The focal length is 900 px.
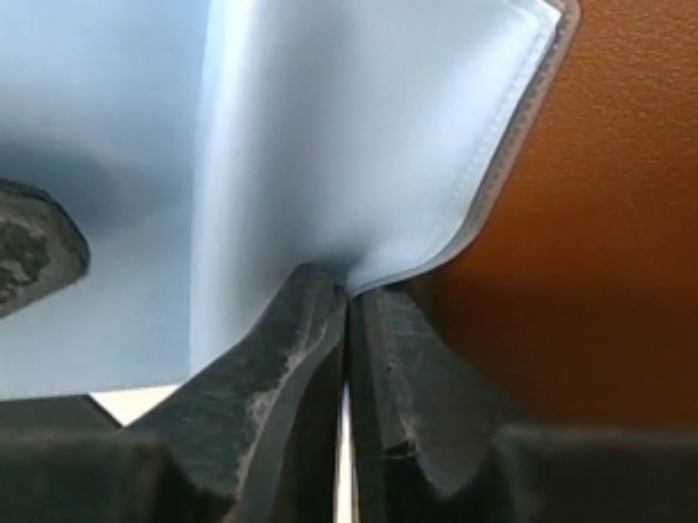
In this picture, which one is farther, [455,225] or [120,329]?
[120,329]

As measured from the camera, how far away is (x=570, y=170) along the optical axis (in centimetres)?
11.4

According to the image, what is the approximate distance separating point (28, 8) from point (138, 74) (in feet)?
0.058

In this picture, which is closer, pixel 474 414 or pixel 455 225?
pixel 474 414

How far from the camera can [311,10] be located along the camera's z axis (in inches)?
4.52

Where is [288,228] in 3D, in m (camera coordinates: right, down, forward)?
(-0.009, -0.005, 0.136)

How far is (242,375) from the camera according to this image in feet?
0.314

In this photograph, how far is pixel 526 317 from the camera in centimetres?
12.9

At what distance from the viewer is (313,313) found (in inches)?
4.67

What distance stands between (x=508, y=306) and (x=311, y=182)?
34 mm

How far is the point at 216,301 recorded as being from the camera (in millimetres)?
148

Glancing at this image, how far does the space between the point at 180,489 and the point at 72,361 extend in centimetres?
13.0

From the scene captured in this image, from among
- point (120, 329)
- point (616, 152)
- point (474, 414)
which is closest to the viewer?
point (474, 414)

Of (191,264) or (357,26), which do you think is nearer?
(357,26)

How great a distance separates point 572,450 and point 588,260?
0.089 meters

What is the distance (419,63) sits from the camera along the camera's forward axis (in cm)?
11.5

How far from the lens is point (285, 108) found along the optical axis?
12.4cm

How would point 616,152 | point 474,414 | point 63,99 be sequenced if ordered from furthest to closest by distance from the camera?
point 63,99 → point 616,152 → point 474,414

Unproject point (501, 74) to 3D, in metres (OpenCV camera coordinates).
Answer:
(0.019, -0.023, 0.110)

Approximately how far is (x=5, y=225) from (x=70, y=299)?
0.093 feet

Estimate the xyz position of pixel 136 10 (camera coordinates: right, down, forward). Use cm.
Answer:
(-3.0, -3.5, 12.4)

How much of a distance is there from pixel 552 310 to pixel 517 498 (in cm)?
9.6

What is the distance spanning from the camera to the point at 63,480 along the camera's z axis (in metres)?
0.033
